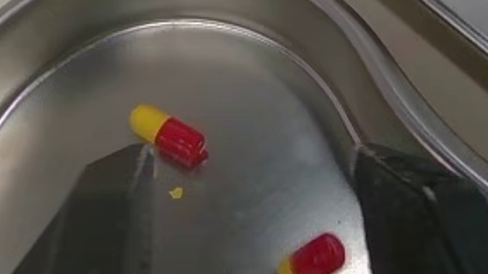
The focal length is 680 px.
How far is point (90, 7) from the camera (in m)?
0.158
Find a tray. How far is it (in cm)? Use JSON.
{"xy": [219, 37], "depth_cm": 16.4}
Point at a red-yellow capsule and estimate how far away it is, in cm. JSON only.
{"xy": [178, 140], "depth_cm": 14.9}
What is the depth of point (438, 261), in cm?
7.0
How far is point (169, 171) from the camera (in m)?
0.153
